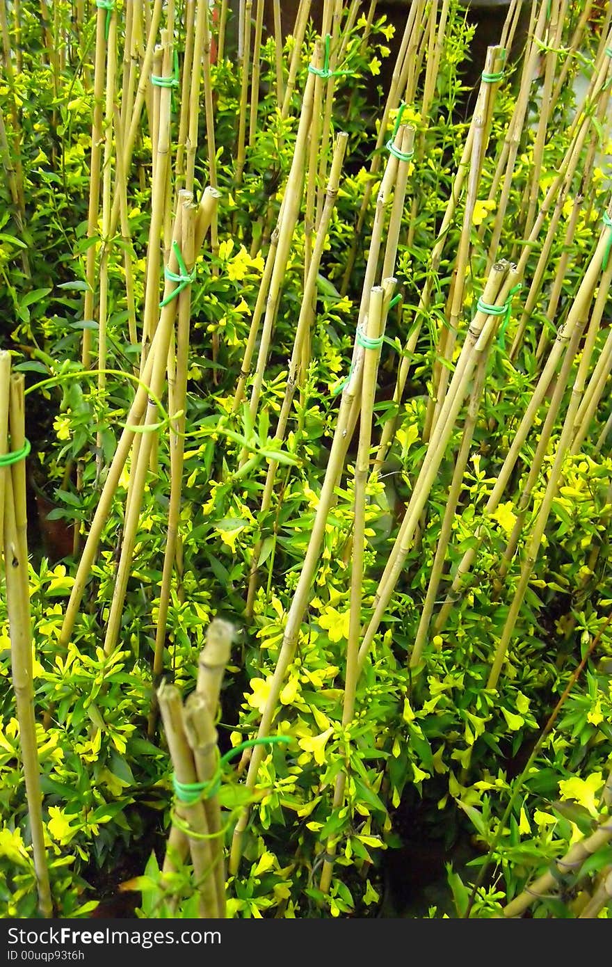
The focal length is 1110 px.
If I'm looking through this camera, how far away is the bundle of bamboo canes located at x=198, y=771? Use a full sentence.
The distance between the lens and the bundle of bamboo canes located at x=198, y=771 is 62.4 cm.
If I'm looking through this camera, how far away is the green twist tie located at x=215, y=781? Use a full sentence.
The distance between the lens and the green twist tie located at x=215, y=781 is 62.6 cm.
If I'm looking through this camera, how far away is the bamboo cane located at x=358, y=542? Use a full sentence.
The distance between the lens and the bamboo cane located at x=358, y=542 is 90.3 cm.
